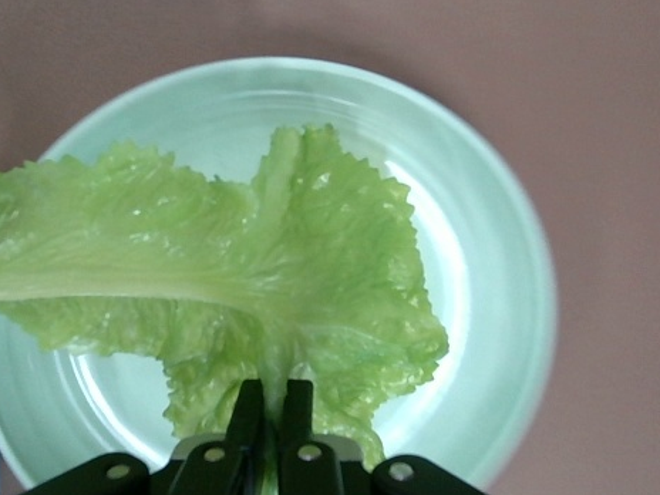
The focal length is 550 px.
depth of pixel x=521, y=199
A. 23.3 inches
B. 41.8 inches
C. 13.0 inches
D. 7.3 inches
D.
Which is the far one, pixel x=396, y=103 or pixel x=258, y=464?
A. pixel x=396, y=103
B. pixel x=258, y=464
A.
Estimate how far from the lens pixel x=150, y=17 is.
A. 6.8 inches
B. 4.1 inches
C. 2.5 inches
A.
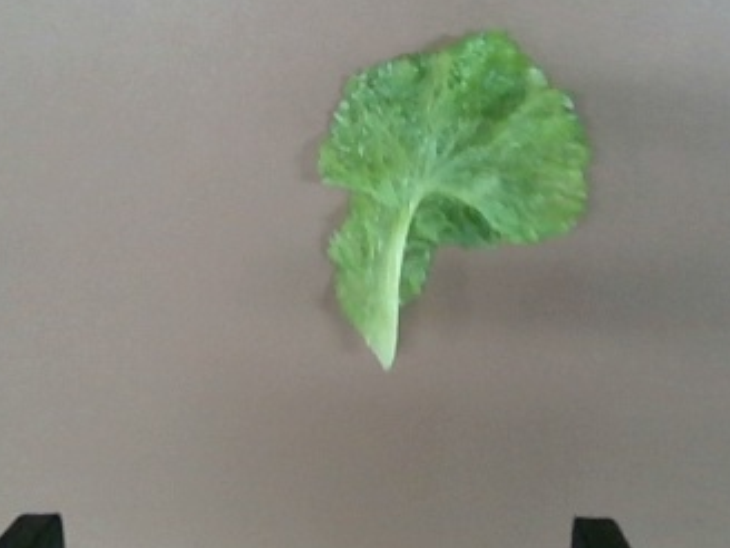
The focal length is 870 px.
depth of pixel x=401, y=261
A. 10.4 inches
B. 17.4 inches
B.
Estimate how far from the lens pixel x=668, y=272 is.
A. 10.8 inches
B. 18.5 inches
B.
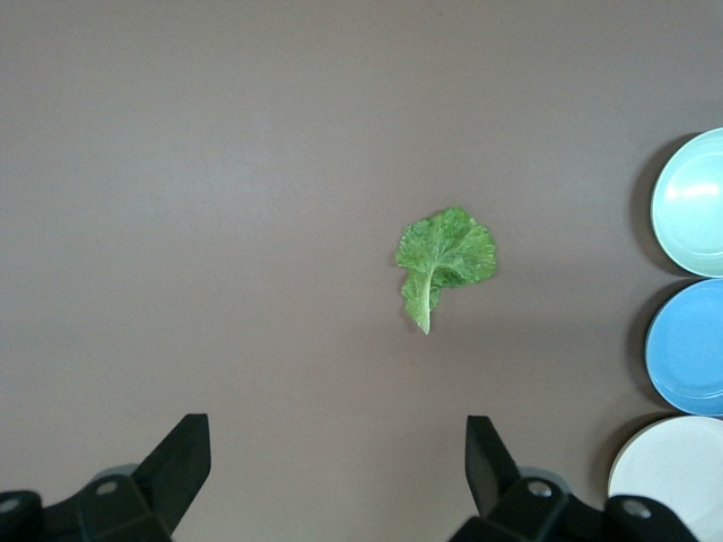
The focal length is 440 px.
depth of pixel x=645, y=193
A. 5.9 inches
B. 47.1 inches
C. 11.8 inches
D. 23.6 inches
D.
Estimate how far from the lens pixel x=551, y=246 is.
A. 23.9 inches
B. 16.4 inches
A.
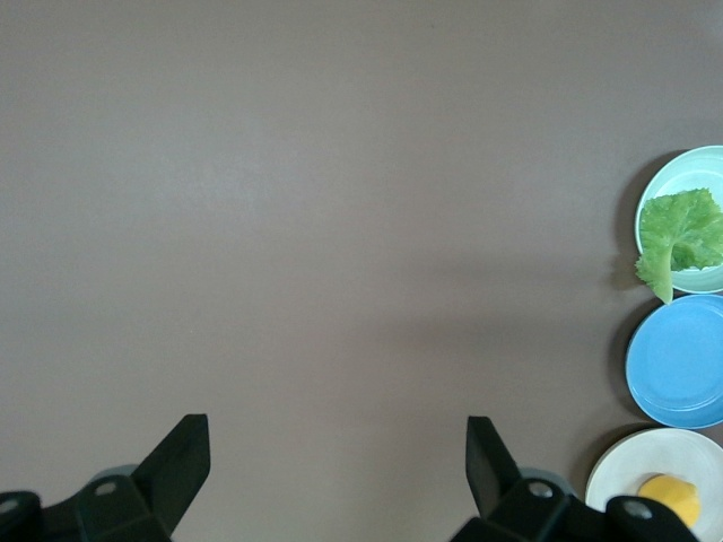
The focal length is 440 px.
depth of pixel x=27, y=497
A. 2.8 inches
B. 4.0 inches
B.
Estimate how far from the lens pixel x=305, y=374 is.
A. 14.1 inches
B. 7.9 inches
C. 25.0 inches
C.
